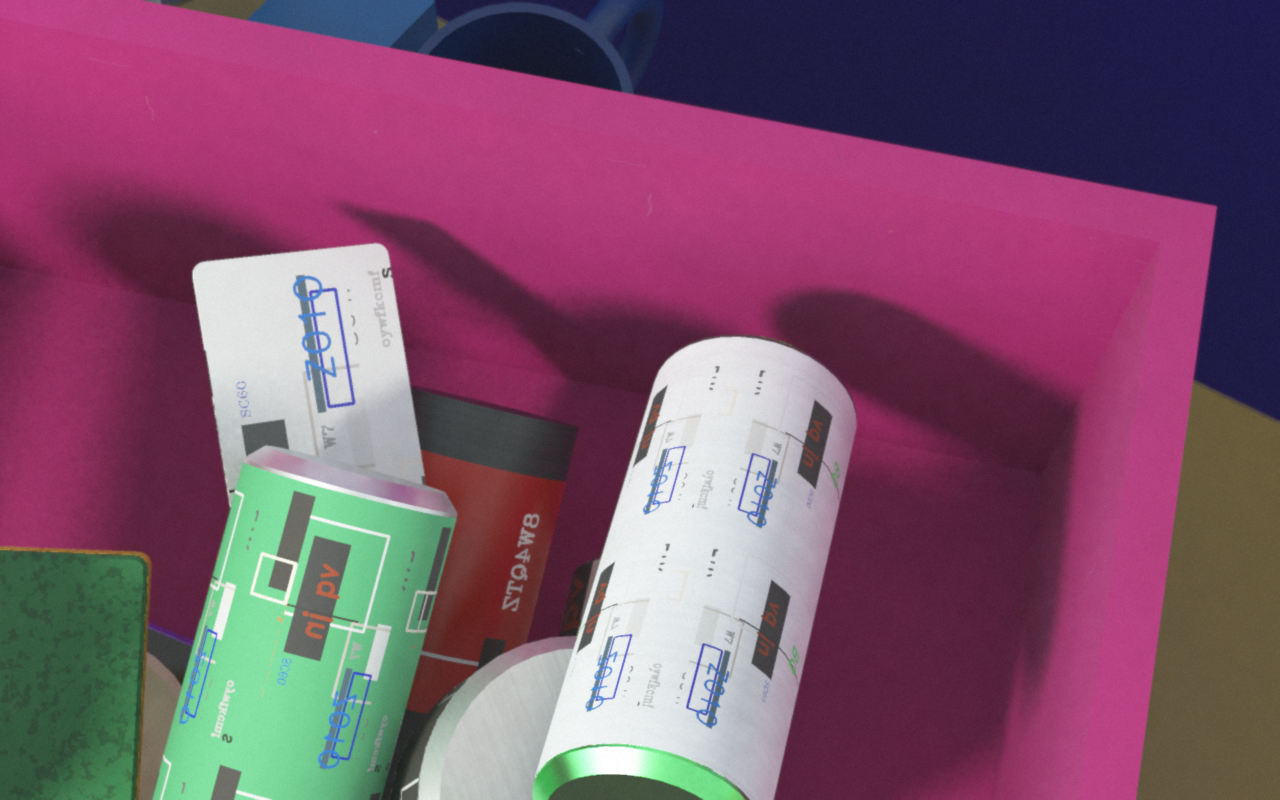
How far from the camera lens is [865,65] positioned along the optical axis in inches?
50.78

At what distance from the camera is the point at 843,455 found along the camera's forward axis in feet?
1.96

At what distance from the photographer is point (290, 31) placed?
1.915 ft

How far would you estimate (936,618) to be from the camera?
27.77 inches

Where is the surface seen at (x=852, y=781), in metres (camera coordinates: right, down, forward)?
(0.061, 0.110, 0.688)

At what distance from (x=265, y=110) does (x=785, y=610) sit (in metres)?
0.18

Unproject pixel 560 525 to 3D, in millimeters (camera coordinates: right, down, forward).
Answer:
(-24, 37, 714)

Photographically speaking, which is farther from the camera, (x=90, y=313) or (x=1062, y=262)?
(x=90, y=313)

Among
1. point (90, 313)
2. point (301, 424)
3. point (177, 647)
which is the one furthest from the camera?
point (90, 313)

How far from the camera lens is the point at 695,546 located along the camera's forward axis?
1.810 ft

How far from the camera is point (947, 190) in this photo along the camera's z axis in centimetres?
57.0

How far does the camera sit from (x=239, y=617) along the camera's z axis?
557mm

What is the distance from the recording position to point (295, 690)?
0.55 metres

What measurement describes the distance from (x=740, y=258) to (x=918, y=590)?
0.14 meters

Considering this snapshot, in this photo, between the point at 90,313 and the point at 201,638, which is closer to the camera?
the point at 201,638

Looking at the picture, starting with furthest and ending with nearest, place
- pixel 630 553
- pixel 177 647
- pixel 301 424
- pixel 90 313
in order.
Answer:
pixel 90 313, pixel 177 647, pixel 301 424, pixel 630 553

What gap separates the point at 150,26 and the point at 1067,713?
0.904 feet

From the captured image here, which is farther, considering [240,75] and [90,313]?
[90,313]

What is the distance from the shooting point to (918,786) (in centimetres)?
68.7

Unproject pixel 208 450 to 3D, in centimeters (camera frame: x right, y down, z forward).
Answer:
(-13.0, 1.5, 72.2)

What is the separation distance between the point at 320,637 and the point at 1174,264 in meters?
0.22

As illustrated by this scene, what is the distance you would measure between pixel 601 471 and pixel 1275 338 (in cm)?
70.8

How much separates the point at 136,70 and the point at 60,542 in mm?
176
